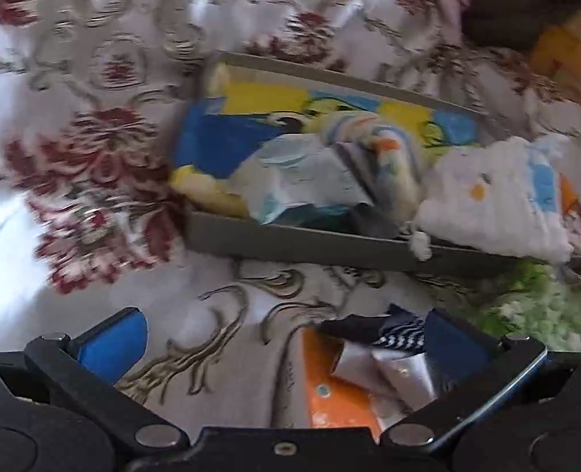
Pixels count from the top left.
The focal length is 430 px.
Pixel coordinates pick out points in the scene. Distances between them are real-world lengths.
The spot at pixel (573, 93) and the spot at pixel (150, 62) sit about 69.0 centimetres from each other.
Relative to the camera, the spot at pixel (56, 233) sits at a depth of 21.5 centimetres.
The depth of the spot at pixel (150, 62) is 39.9 centimetres.
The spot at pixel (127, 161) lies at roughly 29.6 centimetres from the camera.
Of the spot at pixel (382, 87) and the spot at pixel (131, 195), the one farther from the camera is the spot at pixel (382, 87).
